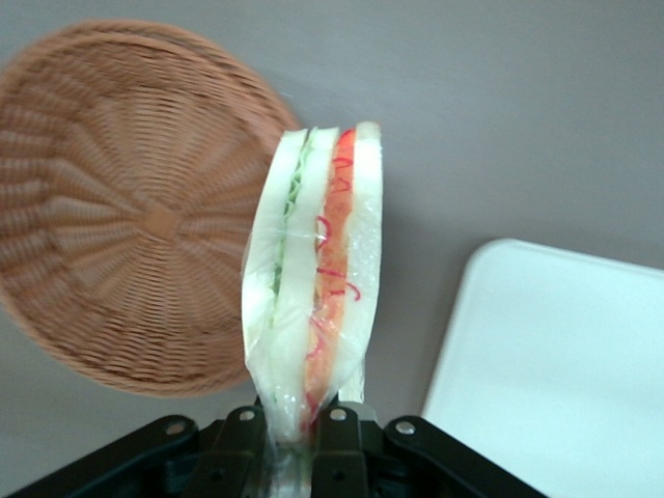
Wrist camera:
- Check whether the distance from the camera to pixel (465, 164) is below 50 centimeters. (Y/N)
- Y
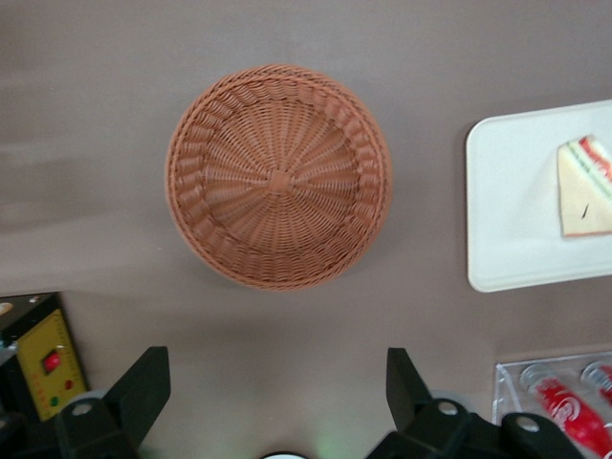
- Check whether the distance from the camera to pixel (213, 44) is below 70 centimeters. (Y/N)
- Y
